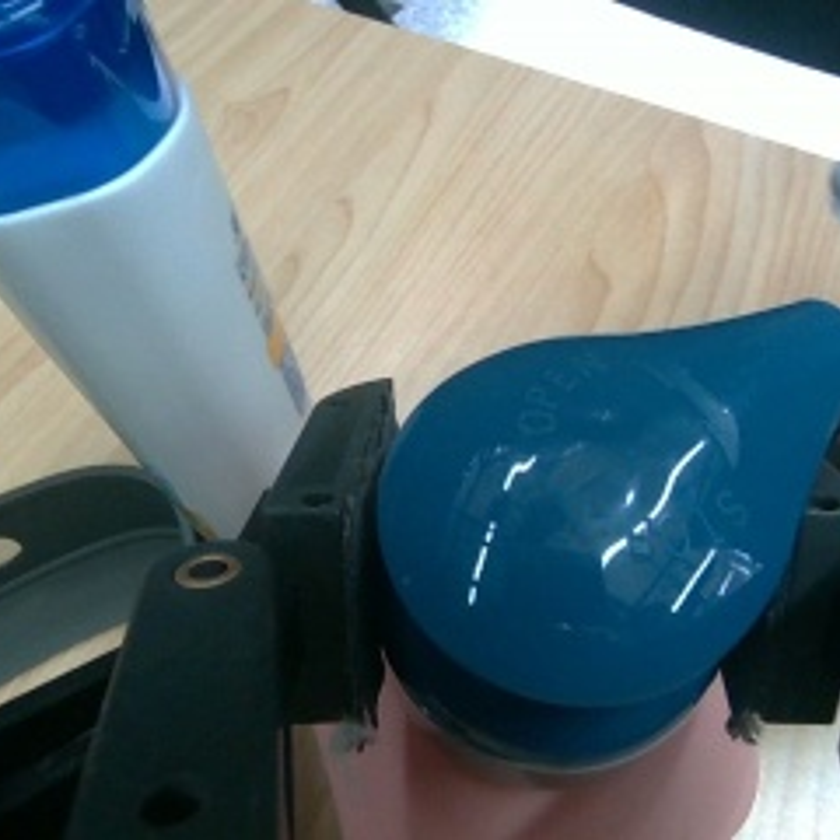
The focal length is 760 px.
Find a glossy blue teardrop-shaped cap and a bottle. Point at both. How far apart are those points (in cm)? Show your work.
Glossy blue teardrop-shaped cap: at (603, 463), depth ≈ 7.6 cm
Bottle: at (19, 96), depth ≈ 8.0 cm
Offset across the image ≈ 7.2 cm
Depth offset = 8.0 - 7.6 = 0.4 cm
Straight-line distance = √(offset across the image² + depth offset²) = √(7.2² + 0.4²) = 7.2 cm
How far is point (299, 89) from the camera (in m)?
0.330
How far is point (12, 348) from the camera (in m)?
0.262
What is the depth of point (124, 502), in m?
0.202
